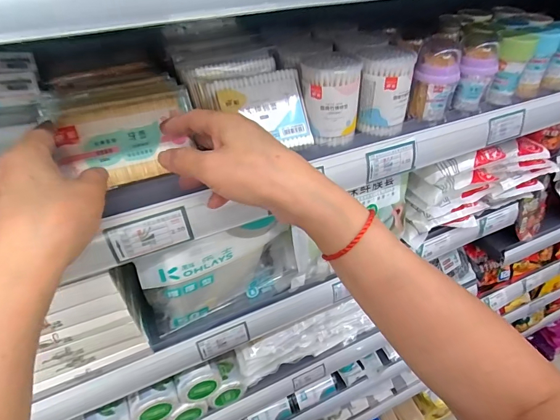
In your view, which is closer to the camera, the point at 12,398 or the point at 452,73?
the point at 12,398

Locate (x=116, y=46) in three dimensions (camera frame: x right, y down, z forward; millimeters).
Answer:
(-209, -211, 496)

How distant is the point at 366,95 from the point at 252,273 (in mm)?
249

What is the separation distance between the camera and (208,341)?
454 mm

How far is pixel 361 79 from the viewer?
0.357 meters

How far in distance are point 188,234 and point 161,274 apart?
0.200 ft

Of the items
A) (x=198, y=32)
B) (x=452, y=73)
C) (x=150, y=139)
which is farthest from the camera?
(x=198, y=32)

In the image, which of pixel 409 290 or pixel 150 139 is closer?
pixel 409 290

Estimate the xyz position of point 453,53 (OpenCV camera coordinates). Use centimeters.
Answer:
(18.4, -16.5, 37.5)

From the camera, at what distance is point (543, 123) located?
1.571ft

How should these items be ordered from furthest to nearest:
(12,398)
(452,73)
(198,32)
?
(198,32)
(452,73)
(12,398)

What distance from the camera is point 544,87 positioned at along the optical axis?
18.80 inches

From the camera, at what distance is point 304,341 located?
1.960ft

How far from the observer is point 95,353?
0.397 metres

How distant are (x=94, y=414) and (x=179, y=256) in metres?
0.300

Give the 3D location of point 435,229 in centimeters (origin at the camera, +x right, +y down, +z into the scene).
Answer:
(23.8, 3.0, 53.8)

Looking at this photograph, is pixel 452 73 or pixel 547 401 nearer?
pixel 547 401

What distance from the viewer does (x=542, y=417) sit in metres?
0.212

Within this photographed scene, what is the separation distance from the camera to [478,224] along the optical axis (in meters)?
0.593

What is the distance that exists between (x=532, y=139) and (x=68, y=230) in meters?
0.674

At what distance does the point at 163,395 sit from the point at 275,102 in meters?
0.423

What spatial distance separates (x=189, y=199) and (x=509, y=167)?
0.487 meters

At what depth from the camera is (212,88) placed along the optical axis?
339 mm
